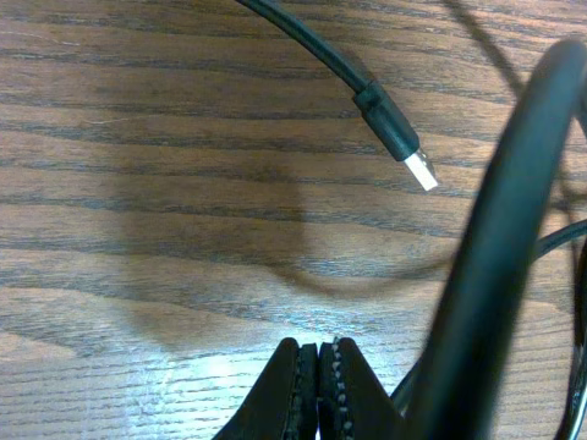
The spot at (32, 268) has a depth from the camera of 117 millimeters.
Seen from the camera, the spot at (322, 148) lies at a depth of 121 millimeters.
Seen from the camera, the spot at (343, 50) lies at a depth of 118 millimeters.
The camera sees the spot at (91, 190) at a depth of 116 millimeters.
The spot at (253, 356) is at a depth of 127 millimeters.
